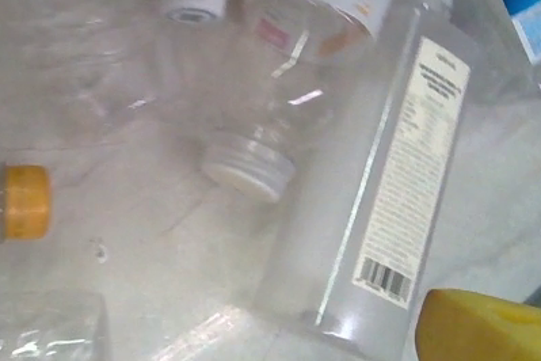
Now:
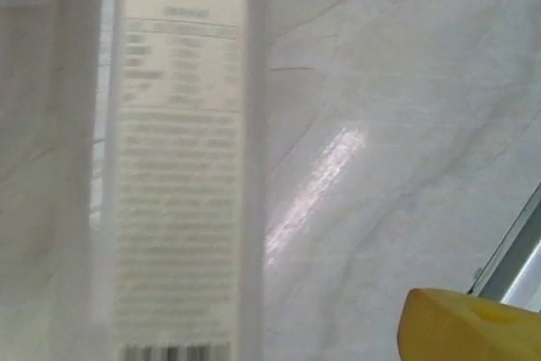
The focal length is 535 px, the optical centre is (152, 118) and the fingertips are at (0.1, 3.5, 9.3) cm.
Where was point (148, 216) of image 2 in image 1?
[394, 194]
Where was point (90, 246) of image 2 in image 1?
[361, 197]
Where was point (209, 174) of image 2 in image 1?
[425, 186]
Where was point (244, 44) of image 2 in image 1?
[454, 129]
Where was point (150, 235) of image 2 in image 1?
[393, 204]
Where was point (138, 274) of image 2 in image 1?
[383, 222]
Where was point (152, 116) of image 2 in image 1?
[409, 145]
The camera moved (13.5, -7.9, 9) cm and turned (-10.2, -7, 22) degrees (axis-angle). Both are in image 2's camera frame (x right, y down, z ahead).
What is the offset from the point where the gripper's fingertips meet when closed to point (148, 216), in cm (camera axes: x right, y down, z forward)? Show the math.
Same point in image 1: (394, 194)
Lens distortion: small
With the camera's turn undone = (394, 194) rotated by (10.2, 7, -22) degrees = (472, -14)
Shift in x = 472 - 148 = 324 px
Pixels from centre = 472 - 152 = 320 px
Depth = (focal length * move right - pixels from centre * move ahead) / shift = (535 * 13.5 - 320 * 9) / 324 = (7222.5 - 2880) / 324 = 4342.5 / 324 = 13.4 cm
Right of the camera = (x - centre x) * depth / focal length = (148 - 152) * 13.4 / 535 = -0.1 cm
Down from the camera = (y - centre y) * depth / focal length = (216 - 118) * 13.4 / 535 = 2.5 cm
From the fingertips = (right, down, depth) - fingertips = (-0.1, 2.5, 13.4) - (0.1, 3.5, 9.3) = (-0.2, -1.0, 4.1) cm
Between the fingers? no
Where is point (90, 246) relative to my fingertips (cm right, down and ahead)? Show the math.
Same point in image 1: (361, 197)
Lens distortion: small
With the camera's turn undone = (361, 197) rotated by (10.2, 7, -22) degrees = (437, 3)
Shift in x = 437 - 90 = 347 px
Pixels from centre = 437 - 152 = 285 px
Depth = (focal length * move right - pixels from centre * move ahead) / shift = (535 * 13.5 - 285 * 9) / 347 = (7222.5 - 2565) / 347 = 4657.5 / 347 = 13.4 cm
Right of the camera = (x - centre x) * depth / focal length = (90 - 152) * 13.4 / 535 = -1.6 cm
Down from the camera = (y - centre y) * depth / focal length = (246 - 118) * 13.4 / 535 = 3.2 cm
From the fingertips = (right, down, depth) - fingertips = (-1.6, 3.2, 13.4) - (0.1, 3.5, 9.3) = (-1.7, -0.3, 4.1) cm
Between the fingers? no
